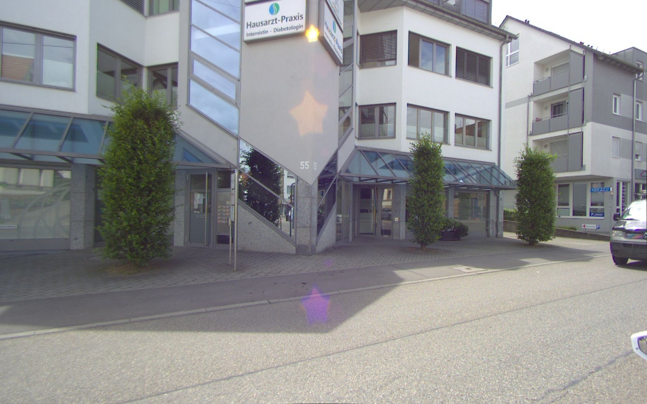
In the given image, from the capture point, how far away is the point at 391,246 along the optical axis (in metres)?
11.6

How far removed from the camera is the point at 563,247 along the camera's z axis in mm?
12566

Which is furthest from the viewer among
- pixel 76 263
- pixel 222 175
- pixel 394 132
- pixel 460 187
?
pixel 460 187

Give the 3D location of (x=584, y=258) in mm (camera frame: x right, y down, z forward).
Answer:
(7967, 1617, 10245)

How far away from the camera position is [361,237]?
47.1ft

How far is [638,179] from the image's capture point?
24850 mm

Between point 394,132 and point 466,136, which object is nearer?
point 394,132

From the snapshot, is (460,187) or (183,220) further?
(460,187)

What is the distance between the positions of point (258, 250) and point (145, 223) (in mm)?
3165

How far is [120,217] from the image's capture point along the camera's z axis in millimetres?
7051

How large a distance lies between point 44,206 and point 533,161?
17414 mm

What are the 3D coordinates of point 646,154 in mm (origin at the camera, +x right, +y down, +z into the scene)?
(24528, -3672, 25410)

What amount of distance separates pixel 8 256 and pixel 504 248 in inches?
579

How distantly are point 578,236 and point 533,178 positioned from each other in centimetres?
668

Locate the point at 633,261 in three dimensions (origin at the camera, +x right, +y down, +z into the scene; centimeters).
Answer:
(897, 160, 968)

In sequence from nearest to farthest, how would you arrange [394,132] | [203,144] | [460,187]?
[203,144]
[394,132]
[460,187]

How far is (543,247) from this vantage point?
495 inches

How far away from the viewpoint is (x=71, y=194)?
9.64 meters

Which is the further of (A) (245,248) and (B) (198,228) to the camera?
(B) (198,228)

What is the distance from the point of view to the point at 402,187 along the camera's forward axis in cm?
1503

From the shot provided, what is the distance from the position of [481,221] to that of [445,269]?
30.0ft

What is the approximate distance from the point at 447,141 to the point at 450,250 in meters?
7.27

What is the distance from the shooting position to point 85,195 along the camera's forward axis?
983 cm
